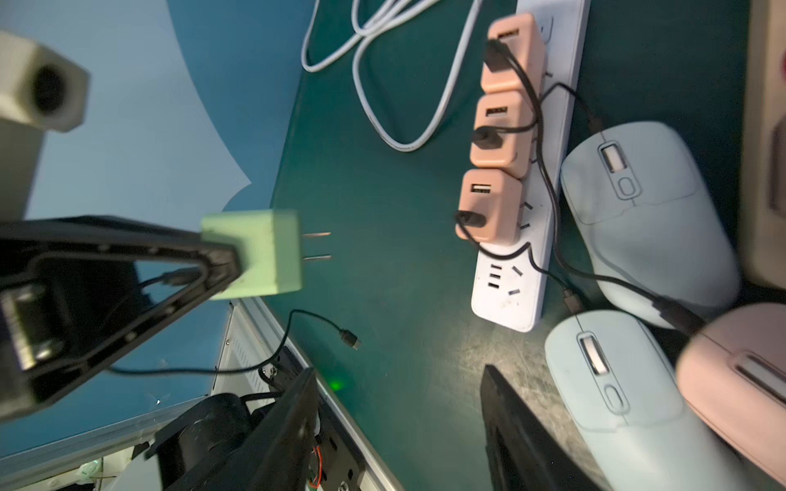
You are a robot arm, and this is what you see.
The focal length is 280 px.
<question>Moving a pointer leftward across the image, is the white plastic power strip at (509,287) reached after the pale blue wireless mouse at (634,190)?</question>
<answer>yes</answer>
<question>Sweeping your eyes right to left across the picture, which one do you see second, the mint-green plastic charger block at (263,232) or the pale blue wireless mouse at (634,190)?</question>
<answer>the mint-green plastic charger block</answer>
<question>Drawing a vertical divider line midway between the white plastic power strip at (509,287) and the mint-green plastic charger block at (263,232), which side of it is the mint-green plastic charger block at (263,232) on, left or right?</question>
<answer>left</answer>
<question>If the white plastic power strip at (509,287) and the mint-green plastic charger block at (263,232) swapped places, would the white plastic power strip at (509,287) look smaller to the camera afterward?</question>
<answer>no</answer>
